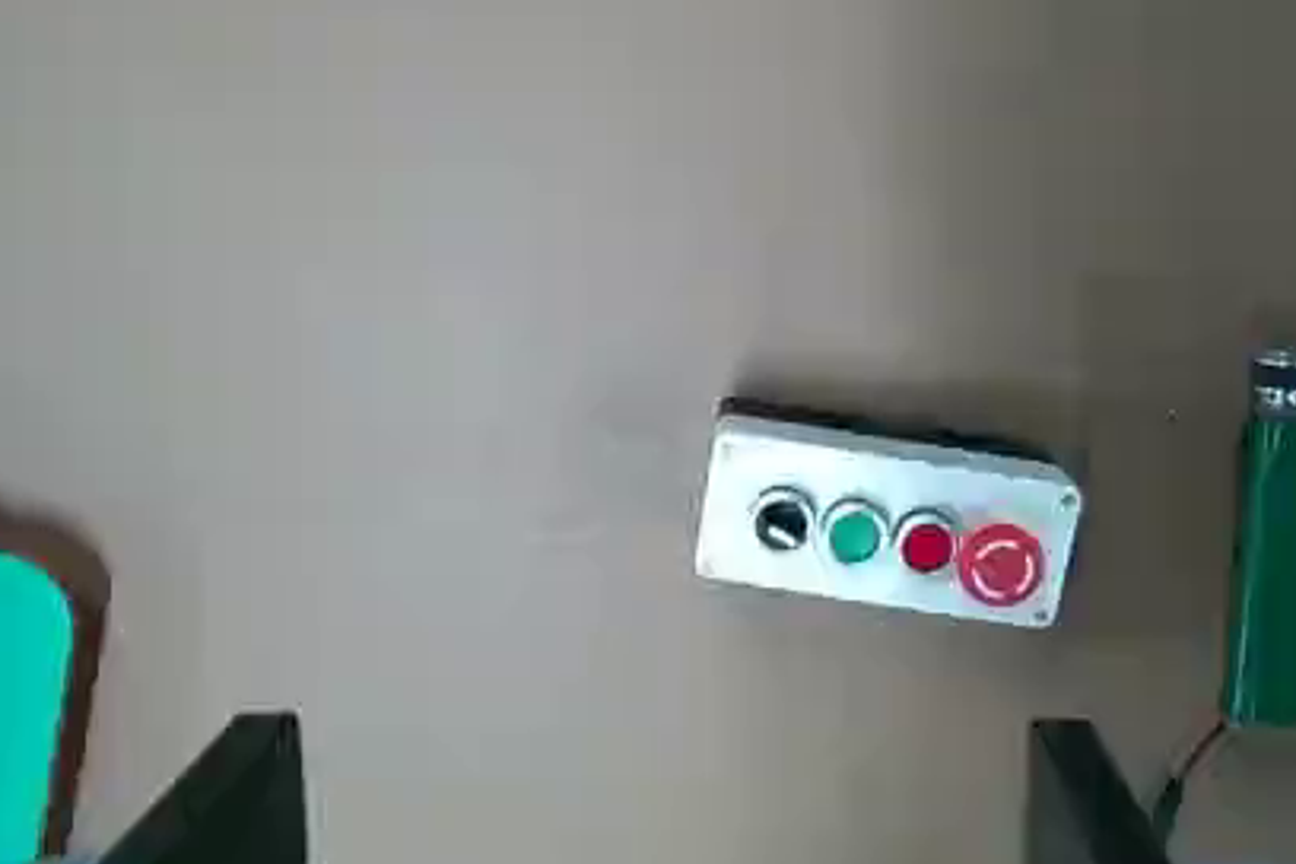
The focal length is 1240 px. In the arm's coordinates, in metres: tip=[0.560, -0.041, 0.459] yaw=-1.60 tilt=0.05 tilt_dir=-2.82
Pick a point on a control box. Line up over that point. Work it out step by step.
Control box: at (821, 509)
Going straight down, the gripper lands at: (722, 280)
Error right in the picture ~ 0.045 m
Error up in the picture ~ -0.097 m
Picture right, in the arm's axes = (cos(yaw), sin(yaw)) = (cos(-1.60), sin(-1.60)) = (-0.029, -1.000)
Picture up, in the arm's axes = (-sin(yaw), cos(yaw)) = (1.000, -0.029)
Move = error right * picture right + error up * picture up = 0.045 * (-0.029, -1.000) + (-0.097) * (1.000, -0.029) = (-0.098, -0.042) m
New position = tip + move = (0.560, -0.041) + (-0.098, -0.042) = (0.462, -0.083) m
Length of the move = sqrt((-0.098)**2 + (-0.042)**2) = 0.107 m
Already lined up (within 0.02 m)? 0.107 >= 0.02, so no
